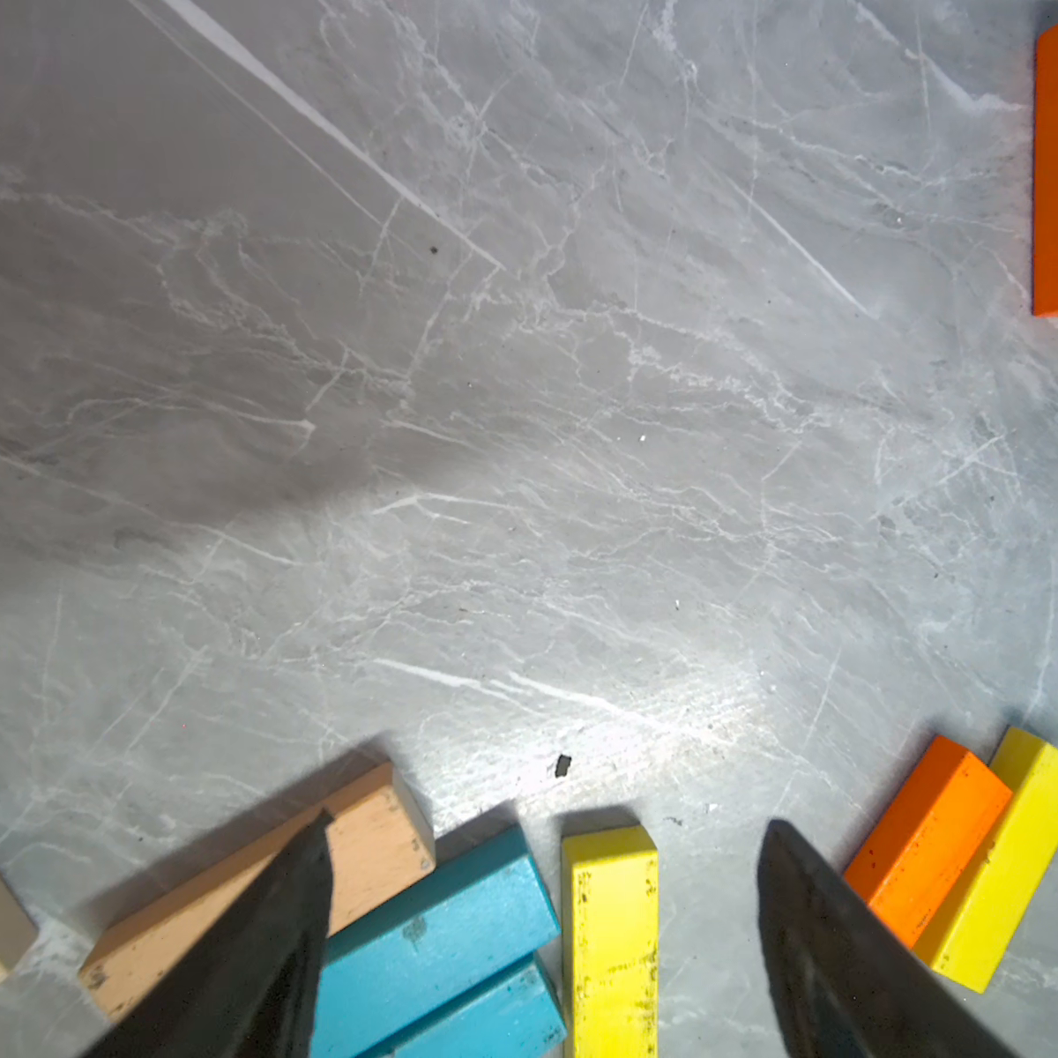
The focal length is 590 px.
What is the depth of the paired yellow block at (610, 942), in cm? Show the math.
Real size: about 3.0 cm
Edge pixels: (566, 943), (658, 941)
Apparent size = sqrt((658 - 566)^2 + (943 - 941)^2) = 92 px
Distance = focal length * real size / apparent size = 590 * 3.0 / 92 = 19.2 cm
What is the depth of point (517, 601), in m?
0.184
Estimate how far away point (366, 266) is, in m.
0.165
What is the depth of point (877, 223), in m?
0.200
